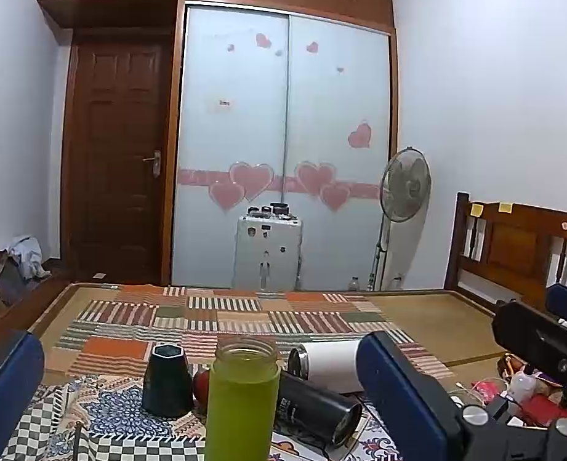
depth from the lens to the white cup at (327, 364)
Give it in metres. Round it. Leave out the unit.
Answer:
0.52
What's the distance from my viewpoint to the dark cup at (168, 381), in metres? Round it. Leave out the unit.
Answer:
0.45
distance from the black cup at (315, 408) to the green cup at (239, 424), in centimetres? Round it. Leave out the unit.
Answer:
17
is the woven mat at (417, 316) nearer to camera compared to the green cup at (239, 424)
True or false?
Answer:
false
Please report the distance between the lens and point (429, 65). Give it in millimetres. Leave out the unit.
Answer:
2139
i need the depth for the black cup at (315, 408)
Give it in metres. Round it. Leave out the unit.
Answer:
0.43
